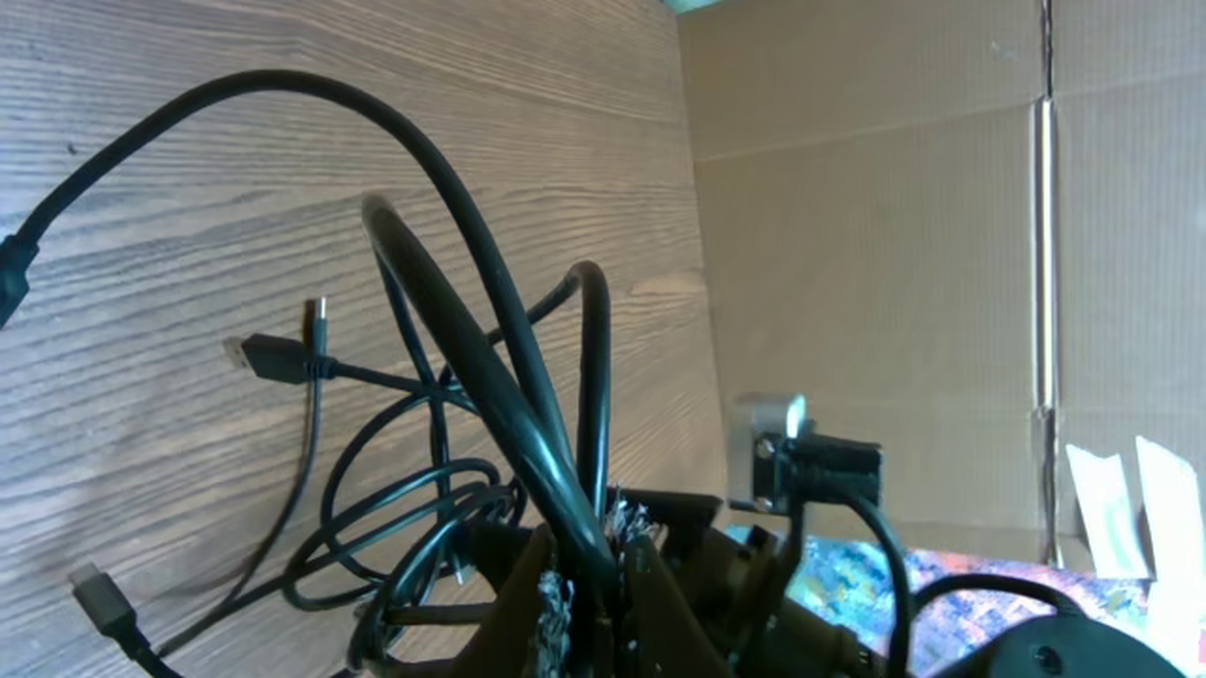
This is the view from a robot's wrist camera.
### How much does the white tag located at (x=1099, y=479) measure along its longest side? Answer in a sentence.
I'd say 16.3 cm.

